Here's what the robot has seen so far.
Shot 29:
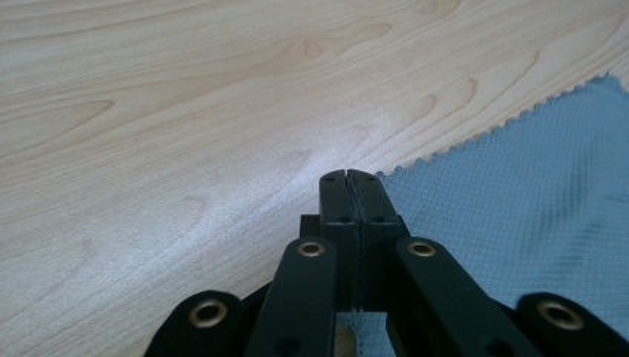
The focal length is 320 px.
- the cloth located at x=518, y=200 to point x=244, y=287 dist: 13 cm
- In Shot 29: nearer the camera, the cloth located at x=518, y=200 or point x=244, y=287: point x=244, y=287
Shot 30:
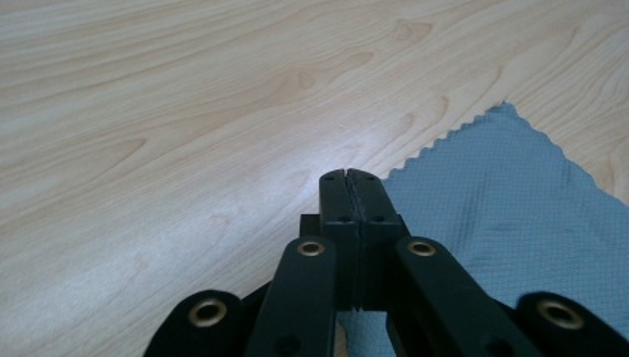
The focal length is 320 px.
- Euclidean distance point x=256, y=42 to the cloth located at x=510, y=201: 20 cm
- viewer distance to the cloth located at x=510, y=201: 19 cm
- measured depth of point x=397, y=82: 23 cm
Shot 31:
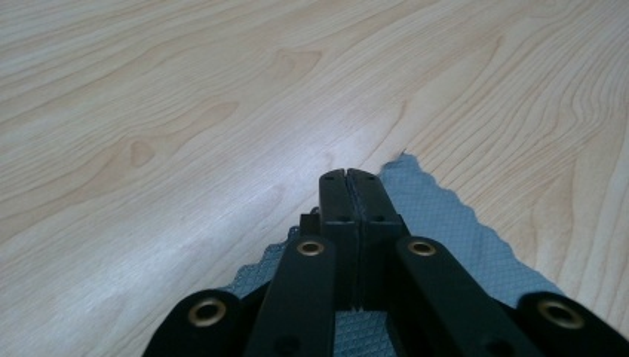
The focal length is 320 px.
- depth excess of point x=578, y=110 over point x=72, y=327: 9 cm
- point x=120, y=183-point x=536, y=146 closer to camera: point x=120, y=183
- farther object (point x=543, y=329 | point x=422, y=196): point x=422, y=196
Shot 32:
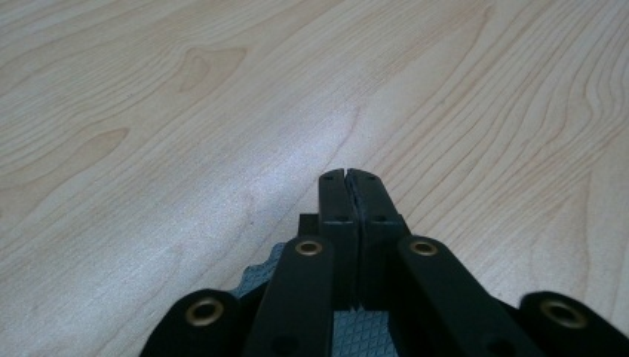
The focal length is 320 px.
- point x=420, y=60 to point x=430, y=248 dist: 13 cm
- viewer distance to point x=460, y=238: 13 cm
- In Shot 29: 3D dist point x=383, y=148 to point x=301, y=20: 10 cm
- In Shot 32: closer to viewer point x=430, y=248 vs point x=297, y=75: point x=430, y=248
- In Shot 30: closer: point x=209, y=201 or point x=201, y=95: point x=209, y=201
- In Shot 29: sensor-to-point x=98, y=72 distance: 15 cm
